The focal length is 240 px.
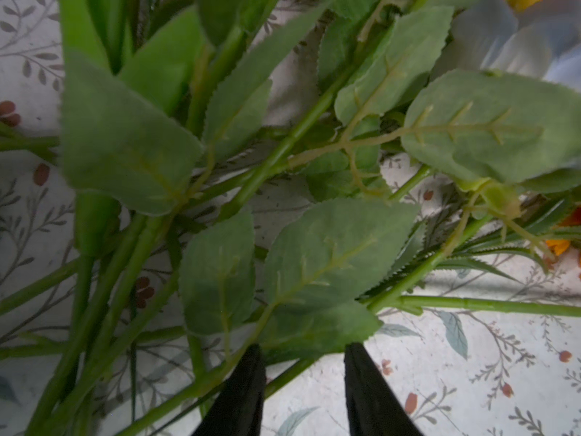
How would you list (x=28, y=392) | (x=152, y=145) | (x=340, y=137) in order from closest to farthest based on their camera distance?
(x=152, y=145), (x=340, y=137), (x=28, y=392)

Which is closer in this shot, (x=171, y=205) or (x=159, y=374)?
(x=171, y=205)

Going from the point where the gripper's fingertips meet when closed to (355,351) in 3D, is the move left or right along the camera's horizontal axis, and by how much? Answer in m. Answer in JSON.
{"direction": "right", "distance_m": 0.019}

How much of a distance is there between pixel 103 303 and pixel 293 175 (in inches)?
3.70

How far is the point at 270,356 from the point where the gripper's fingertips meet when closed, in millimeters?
12

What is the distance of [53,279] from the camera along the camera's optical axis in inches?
4.02

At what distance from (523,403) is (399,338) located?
0.089 metres

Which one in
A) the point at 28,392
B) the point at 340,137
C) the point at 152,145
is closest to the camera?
the point at 152,145

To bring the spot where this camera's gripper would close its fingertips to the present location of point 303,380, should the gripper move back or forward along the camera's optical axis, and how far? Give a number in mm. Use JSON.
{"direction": "forward", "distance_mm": 32}

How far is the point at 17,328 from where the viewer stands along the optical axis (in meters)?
0.116

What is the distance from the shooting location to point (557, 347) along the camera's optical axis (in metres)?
0.141

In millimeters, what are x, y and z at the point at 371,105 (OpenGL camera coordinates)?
(30, 39, -88)

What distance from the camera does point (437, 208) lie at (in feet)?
0.441

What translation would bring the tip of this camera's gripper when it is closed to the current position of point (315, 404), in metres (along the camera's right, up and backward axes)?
(0.009, -0.041, -0.033)

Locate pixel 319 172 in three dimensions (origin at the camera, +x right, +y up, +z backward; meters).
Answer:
(0.012, 0.018, -0.103)

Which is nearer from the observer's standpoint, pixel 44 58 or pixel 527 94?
pixel 527 94

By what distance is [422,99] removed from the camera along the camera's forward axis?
84 mm

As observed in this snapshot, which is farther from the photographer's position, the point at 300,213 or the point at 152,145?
the point at 300,213

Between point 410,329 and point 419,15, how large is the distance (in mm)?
137

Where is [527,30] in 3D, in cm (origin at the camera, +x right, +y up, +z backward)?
(7.8, 5.8, -7.6)

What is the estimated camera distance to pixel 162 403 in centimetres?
12.1

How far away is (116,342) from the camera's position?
9.5 cm

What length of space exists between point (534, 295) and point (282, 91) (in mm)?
185

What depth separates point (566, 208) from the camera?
0.374ft

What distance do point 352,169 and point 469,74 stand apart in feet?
0.154

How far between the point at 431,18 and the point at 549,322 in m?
0.174

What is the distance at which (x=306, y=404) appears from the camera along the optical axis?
127 mm
